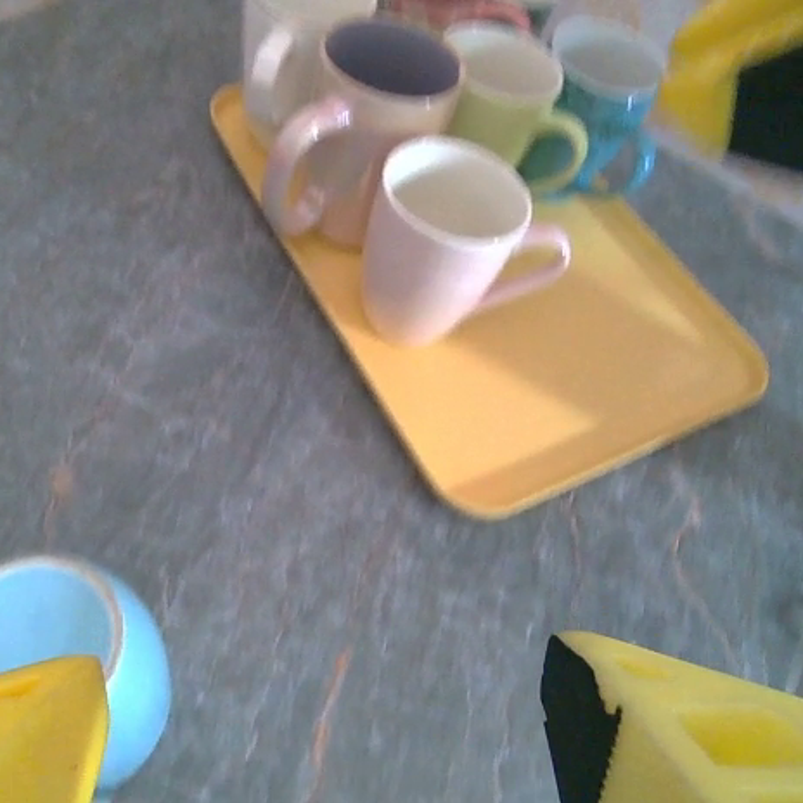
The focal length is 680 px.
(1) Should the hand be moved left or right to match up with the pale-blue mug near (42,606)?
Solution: left
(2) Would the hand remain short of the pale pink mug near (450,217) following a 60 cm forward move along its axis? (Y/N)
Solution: N
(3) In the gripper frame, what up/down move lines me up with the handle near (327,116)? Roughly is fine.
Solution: up: 6 cm
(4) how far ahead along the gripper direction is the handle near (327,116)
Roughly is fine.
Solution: approx. 34 cm
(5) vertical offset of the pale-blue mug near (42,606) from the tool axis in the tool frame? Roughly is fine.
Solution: down: 8 cm
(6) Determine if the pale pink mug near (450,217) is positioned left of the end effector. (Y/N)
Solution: N
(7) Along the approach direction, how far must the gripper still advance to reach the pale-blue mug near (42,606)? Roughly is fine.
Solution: approx. 10 cm
